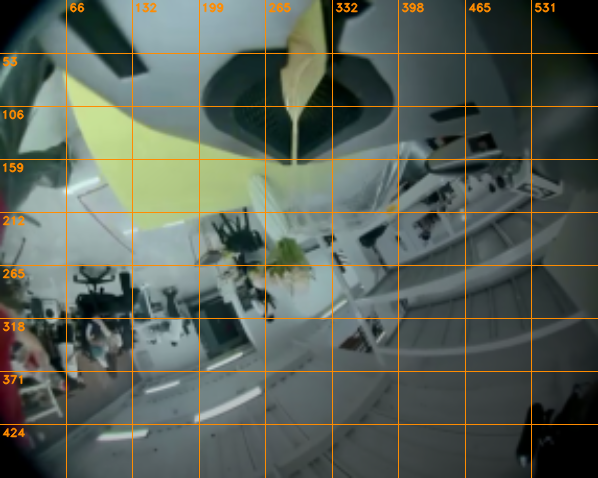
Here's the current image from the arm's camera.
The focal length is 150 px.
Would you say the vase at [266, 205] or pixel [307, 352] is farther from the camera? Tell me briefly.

Between the vase at [266, 205] and pixel [307, 352], the more distant from the lens is pixel [307, 352].

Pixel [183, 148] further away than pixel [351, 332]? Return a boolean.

false

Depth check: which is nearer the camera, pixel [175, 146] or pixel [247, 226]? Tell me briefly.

Of pixel [175, 146] and pixel [247, 226], the camera is closer to pixel [175, 146].

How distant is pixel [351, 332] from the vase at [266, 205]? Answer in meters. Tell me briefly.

The distance of the vase at [266, 205] from pixel [351, 332] is about 4.89 m.

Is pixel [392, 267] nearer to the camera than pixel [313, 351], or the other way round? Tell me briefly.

Between pixel [313, 351] and pixel [392, 267], the one closer to the camera is pixel [392, 267].

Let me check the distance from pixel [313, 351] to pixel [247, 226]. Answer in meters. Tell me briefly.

In the real scene, pixel [313, 351] and pixel [247, 226] are separated by 3.20 m, point to point.

